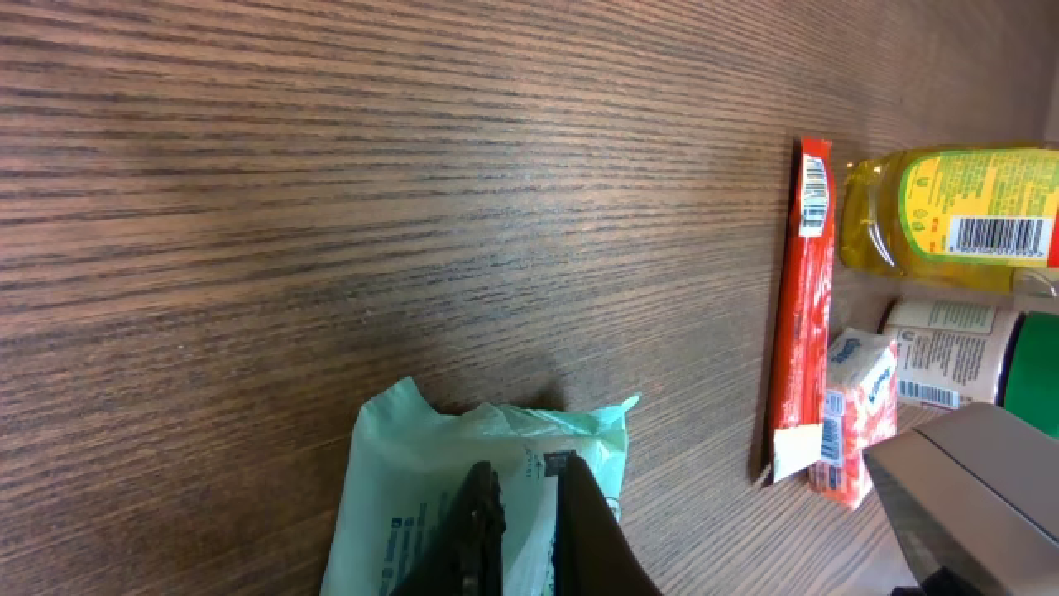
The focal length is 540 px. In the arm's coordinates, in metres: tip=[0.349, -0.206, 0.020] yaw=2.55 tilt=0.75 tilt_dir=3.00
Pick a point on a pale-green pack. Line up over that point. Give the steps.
Pale-green pack: pixel (417, 447)
Where the gripper would land: (513, 481)
Gap right in the picture ~ -0.014 m
Gap up in the picture ~ 0.008 m
Picture right, in the arm's axes = (cos(yaw), sin(yaw)) = (cos(2.55), sin(2.55)) = (-0.830, 0.558)
Picture up, in the arm's axes = (-sin(yaw), cos(yaw)) = (-0.558, -0.830)
Move = gap right * picture right + gap up * picture up = -0.014 * (-0.830, 0.558) + 0.008 * (-0.558, -0.830) = (0.007, -0.014) m
New position = tip + move = (0.349, -0.206) + (0.007, -0.014) = (0.356, -0.220) m
Length of the move = sqrt(0.007**2 + (-0.014)**2) = 0.016 m
Lined up before moving (within 0.02 m)? 0.016 < 0.02, so yes
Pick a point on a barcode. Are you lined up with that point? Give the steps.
Barcode: pixel (939, 396)
Where the gripper would land: (513, 481)
Gap right in the picture ~ 0.307 m
Gap up in the picture ~ -0.050 m (measured parallel to the ground, though from here the point appears above the landing spot)
Picture right, in the arm's axes = (cos(yaw), sin(yaw)) = (cos(2.55), sin(2.55)) = (-0.830, 0.558)
Picture up, in the arm's axes = (-sin(yaw), cos(yaw)) = (-0.558, -0.830)
Move = gap right * picture right + gap up * picture up = 0.307 * (-0.830, 0.558) + (-0.050) * (-0.558, -0.830) = (-0.227, 0.213) m
New position = tip + move = (0.349, -0.206) + (-0.227, 0.213) = (0.122, 0.007) m
Length of the move = sqrt((-0.227)**2 + 0.213**2) = 0.311 m
Lined up (within 0.02 m)? 0.311 >= 0.02, so no
